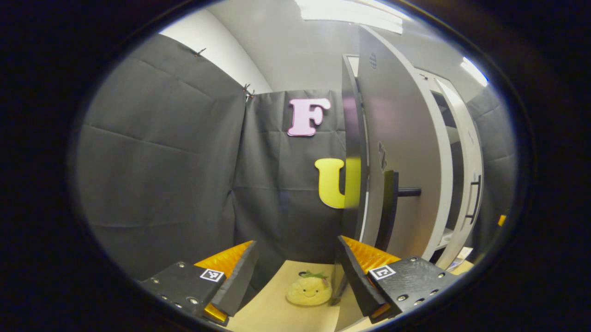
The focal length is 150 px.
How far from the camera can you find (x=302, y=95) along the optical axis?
115.7cm

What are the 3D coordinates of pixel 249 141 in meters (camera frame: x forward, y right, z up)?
(1.083, -0.350, 0.224)

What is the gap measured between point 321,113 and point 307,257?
125.6 centimetres

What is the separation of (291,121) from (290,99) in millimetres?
280

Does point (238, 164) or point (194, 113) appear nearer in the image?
point (194, 113)

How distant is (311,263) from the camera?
2.835ft

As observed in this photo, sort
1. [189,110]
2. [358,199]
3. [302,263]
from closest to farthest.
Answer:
1. [358,199]
2. [189,110]
3. [302,263]

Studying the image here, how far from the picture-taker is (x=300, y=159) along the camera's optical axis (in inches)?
39.65

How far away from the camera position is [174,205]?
1.709 feet

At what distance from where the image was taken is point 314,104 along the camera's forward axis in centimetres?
110.6

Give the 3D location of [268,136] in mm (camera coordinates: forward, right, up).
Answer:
(1086, -202, 269)

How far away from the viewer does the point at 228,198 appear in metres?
0.937

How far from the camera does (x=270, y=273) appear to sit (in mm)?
865

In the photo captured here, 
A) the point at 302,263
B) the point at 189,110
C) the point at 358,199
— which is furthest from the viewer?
the point at 302,263

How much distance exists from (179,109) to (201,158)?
34.7cm

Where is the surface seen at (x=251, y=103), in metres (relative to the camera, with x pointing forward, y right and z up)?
(1.189, -0.393, 0.660)

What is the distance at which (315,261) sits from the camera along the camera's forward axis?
88.9 cm

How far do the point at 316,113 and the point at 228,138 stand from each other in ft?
2.293

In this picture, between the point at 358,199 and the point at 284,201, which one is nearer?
the point at 358,199

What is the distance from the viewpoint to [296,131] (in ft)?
3.535

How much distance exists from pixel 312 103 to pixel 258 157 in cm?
67.0

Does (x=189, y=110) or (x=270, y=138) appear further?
(x=270, y=138)

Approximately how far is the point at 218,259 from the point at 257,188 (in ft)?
3.025
